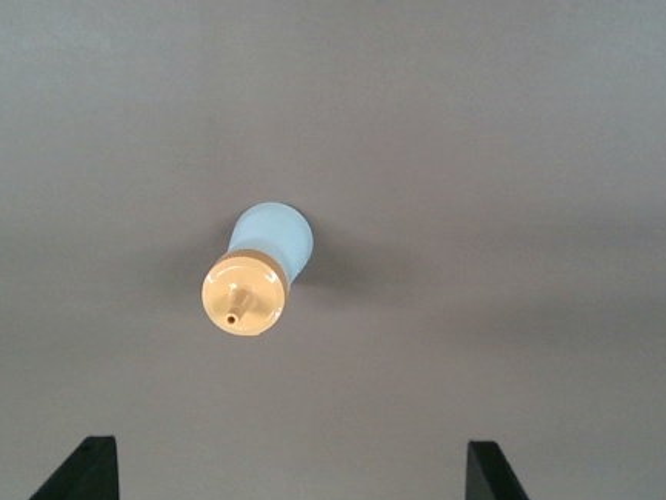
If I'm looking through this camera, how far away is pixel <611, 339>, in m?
Pixel <611, 339> sits about 0.54 metres away.
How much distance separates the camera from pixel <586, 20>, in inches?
I'd say 19 inches.
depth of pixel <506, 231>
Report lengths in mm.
About 520 millimetres.
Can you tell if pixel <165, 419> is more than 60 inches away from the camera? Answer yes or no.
No.
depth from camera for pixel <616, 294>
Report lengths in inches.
That's 21 inches.
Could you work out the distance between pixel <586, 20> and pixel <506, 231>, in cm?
~18 centimetres
